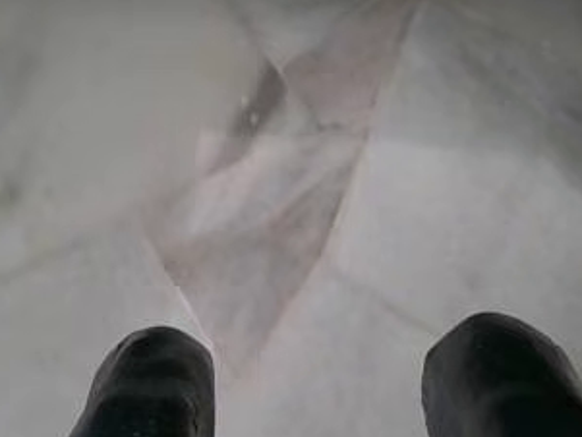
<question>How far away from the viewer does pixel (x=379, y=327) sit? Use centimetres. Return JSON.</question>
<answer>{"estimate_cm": 64.9}</answer>
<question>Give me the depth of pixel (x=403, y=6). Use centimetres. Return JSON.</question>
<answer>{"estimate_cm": 69.4}</answer>
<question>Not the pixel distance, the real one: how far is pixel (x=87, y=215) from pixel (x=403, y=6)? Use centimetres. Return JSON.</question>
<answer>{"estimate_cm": 32.7}</answer>
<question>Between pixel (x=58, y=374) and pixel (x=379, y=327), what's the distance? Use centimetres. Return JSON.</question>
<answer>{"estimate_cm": 28.2}</answer>
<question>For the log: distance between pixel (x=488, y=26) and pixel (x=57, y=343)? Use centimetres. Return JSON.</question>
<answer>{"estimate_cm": 45.4}</answer>
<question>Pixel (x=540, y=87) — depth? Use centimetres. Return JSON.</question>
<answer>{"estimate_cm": 66.2}</answer>
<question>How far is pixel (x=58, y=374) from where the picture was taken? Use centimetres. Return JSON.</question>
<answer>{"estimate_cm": 67.2}</answer>
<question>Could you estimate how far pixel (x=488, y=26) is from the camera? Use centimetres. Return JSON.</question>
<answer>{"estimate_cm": 67.5}</answer>
